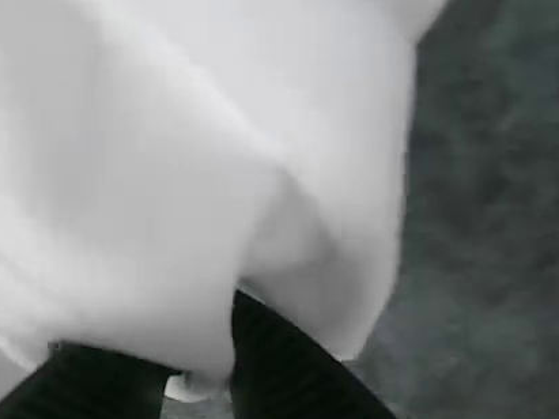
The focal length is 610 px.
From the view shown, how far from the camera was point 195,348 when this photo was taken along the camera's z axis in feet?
0.378

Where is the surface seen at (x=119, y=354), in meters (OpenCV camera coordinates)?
(-0.028, 0.025, 0.106)

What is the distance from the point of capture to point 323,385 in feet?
0.327

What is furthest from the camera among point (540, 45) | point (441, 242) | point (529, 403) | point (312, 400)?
point (529, 403)

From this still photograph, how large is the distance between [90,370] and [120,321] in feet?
0.054

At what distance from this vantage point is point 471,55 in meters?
0.124

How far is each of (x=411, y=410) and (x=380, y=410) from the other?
7.8 centimetres

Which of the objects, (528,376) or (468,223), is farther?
(528,376)

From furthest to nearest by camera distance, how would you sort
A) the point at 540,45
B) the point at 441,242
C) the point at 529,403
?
the point at 529,403
the point at 441,242
the point at 540,45

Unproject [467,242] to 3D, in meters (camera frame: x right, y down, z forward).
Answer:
(0.043, 0.008, 0.144)

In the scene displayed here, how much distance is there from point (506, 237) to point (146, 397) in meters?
0.089

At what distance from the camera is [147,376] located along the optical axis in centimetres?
10.4

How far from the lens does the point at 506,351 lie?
0.521 feet

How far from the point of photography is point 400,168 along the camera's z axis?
0.130 m

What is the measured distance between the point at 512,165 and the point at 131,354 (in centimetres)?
8.9

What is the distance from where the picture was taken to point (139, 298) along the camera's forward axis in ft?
0.387

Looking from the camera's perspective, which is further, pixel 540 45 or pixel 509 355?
pixel 509 355

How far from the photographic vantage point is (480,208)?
14.0 cm

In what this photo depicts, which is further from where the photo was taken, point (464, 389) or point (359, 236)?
point (464, 389)

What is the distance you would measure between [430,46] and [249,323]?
0.212 feet

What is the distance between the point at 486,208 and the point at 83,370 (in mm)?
92

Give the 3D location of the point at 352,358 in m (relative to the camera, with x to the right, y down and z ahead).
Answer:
(0.018, 0.037, 0.155)

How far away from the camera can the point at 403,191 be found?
0.136 metres
